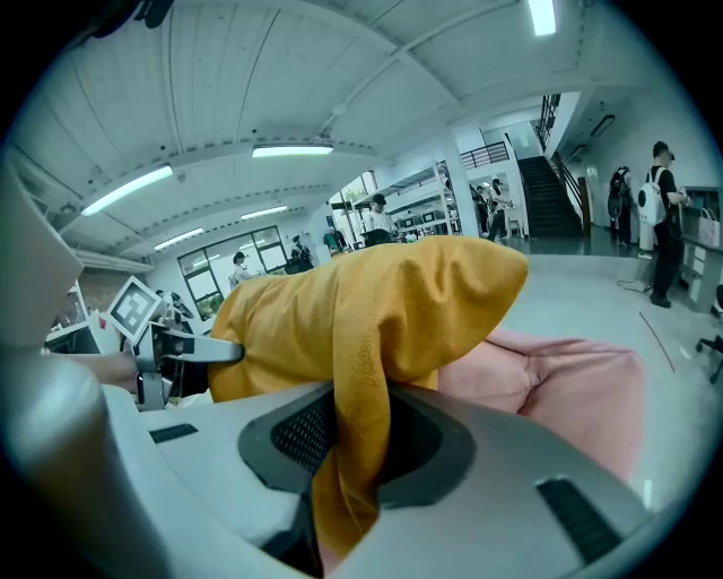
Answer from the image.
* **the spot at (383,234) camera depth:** 1.46 m
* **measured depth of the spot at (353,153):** 2.68 m
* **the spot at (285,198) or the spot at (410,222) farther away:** The spot at (285,198)
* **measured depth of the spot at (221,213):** 2.97 m
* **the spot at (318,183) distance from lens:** 3.98 m
